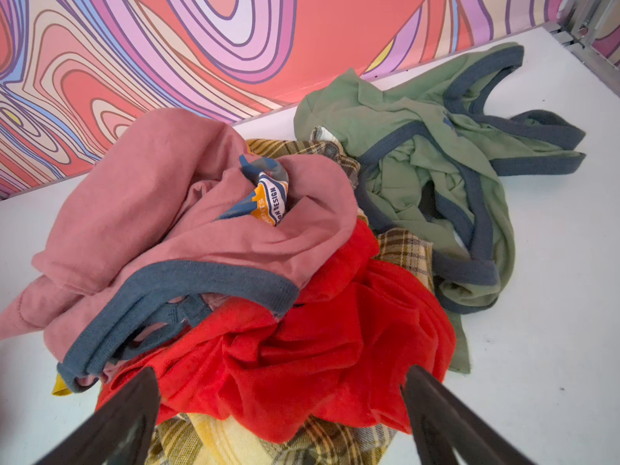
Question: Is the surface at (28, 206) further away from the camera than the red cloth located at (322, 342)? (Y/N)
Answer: Y

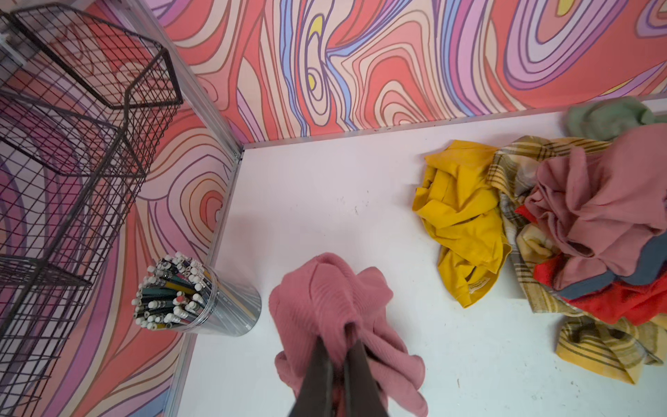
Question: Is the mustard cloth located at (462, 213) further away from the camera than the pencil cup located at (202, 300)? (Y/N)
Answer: Y

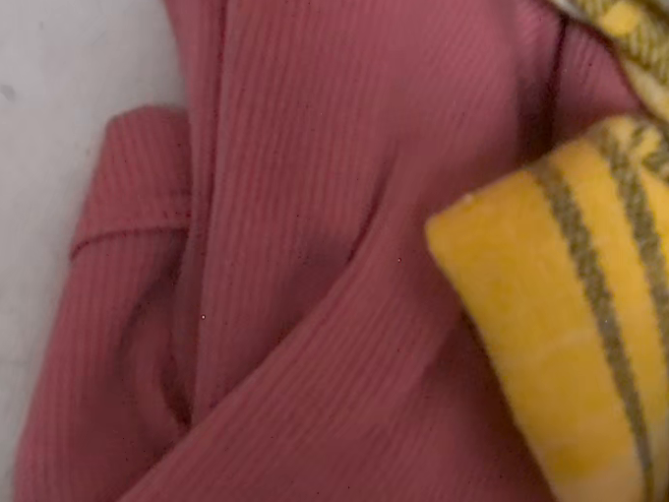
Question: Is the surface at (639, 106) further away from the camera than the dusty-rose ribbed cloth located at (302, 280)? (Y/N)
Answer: Y

